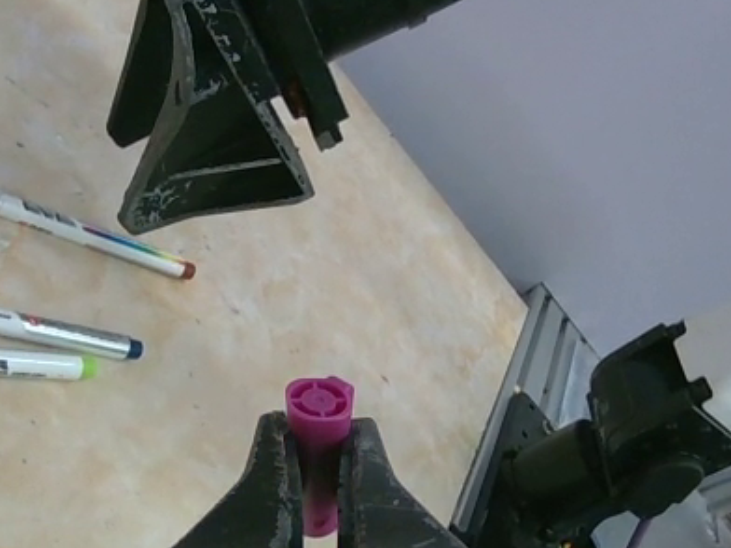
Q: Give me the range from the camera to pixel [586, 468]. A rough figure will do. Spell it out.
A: forty-five centimetres
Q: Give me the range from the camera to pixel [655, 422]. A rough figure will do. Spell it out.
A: forty centimetres
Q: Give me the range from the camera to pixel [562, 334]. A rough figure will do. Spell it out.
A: seventy-four centimetres
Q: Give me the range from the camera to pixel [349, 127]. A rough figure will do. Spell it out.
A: sixty-four centimetres
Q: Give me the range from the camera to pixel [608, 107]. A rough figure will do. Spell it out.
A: sixty-nine centimetres
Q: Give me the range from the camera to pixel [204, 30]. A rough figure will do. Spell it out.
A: twenty-three centimetres
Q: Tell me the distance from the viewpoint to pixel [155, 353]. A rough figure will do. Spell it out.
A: thirty-three centimetres
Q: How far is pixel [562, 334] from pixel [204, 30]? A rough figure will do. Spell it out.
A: fifty-nine centimetres
